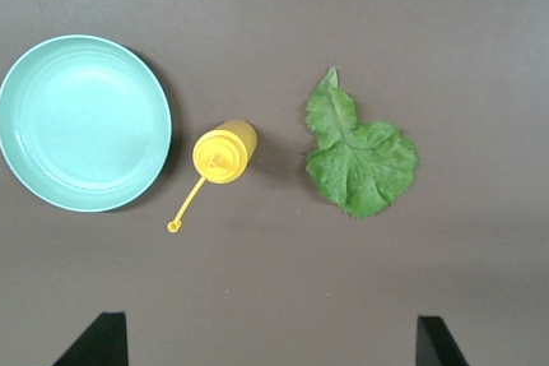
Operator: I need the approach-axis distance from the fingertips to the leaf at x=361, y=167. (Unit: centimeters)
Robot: 40.1 cm.
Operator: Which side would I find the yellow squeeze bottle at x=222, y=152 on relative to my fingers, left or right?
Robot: Left.
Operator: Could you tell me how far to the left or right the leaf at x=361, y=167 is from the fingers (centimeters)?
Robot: 7.4 cm to the right.
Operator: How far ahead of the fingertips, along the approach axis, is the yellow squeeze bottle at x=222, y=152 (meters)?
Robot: 0.262 m.
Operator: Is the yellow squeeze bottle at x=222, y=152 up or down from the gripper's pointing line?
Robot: Up.
